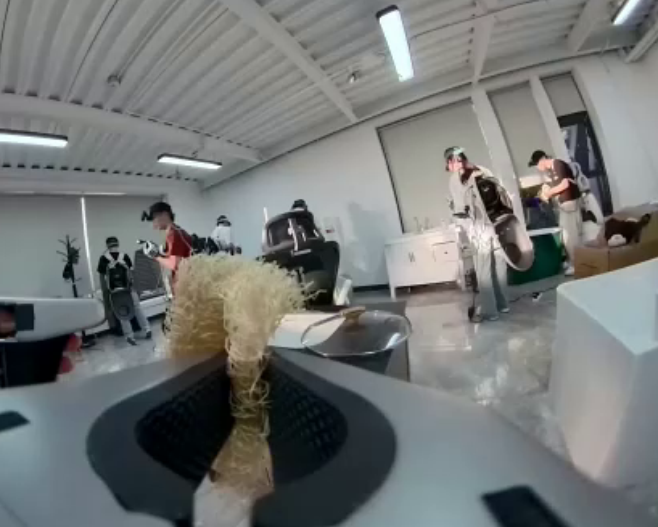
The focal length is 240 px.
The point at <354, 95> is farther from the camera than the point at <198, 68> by 142.0 centimetres.
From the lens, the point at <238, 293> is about 9.8 centimetres away.
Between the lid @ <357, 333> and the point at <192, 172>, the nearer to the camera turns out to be the lid @ <357, 333>.
